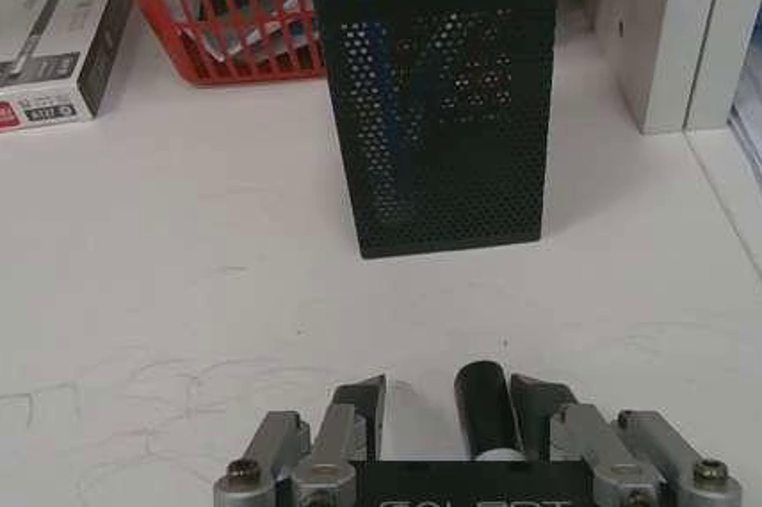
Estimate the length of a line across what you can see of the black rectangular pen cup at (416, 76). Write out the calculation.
Real size ≈ 7.1 cm
Edges: (330, 87), (552, 61)
Size in the image = √((552 − 330)² + (87 − 61)²) = 224 px
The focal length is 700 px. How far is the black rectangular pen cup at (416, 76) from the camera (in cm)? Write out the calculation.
Depth = focal length × real size ÷ size in the image = 700 × 7.1 ÷ 224 = 22.2 cm
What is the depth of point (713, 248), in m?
0.267
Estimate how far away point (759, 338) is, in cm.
23.7
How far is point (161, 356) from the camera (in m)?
0.253
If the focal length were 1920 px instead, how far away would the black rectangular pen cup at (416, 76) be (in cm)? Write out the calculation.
Depth = focal length × real size ÷ size in the image = 1920 × 7.1 ÷ 224 = 60.9 cm
